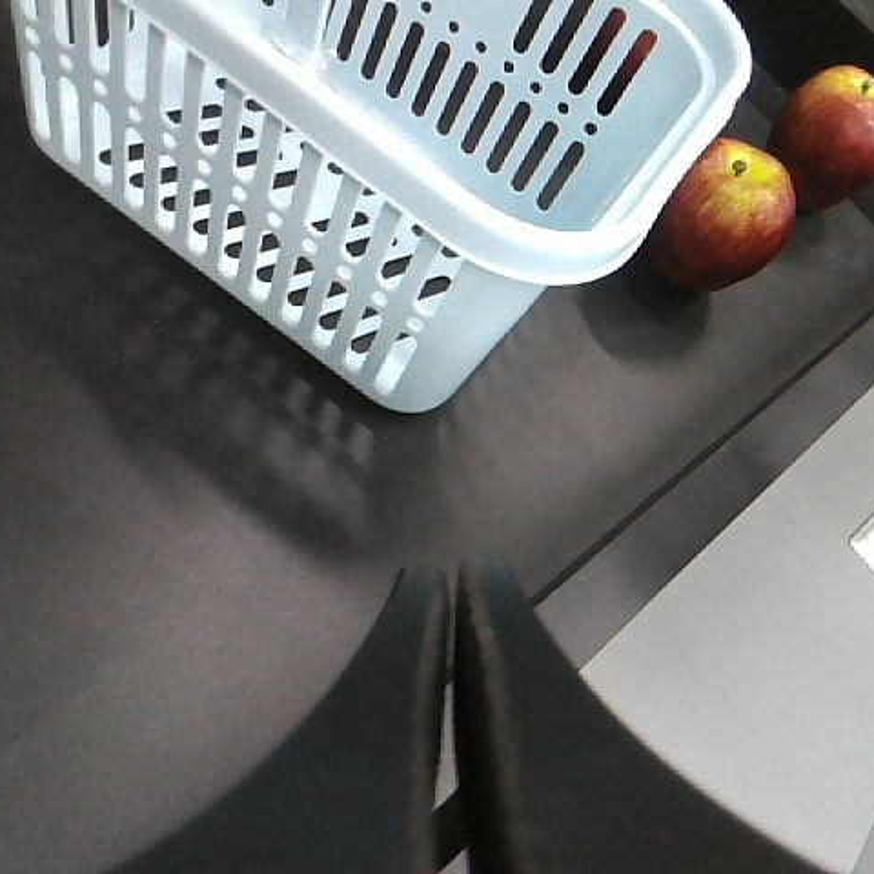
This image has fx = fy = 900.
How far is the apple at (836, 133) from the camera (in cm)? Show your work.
Actual size ≈ 7.1 cm
Opposite edges: (806, 82), (868, 185)
Size in pixels = √((868 - 806)² + (185 - 82)²) = 120 px
Depth = focal length × actual size / size in pixels = 900 × 7.1 / 120 = 53.2 cm
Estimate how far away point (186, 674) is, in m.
0.309
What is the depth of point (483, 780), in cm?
8.1
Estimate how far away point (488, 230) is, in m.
0.260
